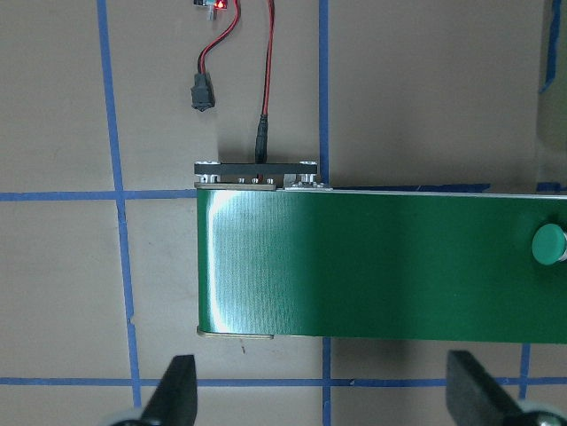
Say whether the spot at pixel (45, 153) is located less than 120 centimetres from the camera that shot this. yes
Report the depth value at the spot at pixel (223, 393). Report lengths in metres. 0.521 metres
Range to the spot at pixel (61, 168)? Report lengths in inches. 18.9 inches
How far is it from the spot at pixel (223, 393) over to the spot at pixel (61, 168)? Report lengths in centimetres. 33.8 centimetres
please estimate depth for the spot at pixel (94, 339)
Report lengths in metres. 0.515 metres
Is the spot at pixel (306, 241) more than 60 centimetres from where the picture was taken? no
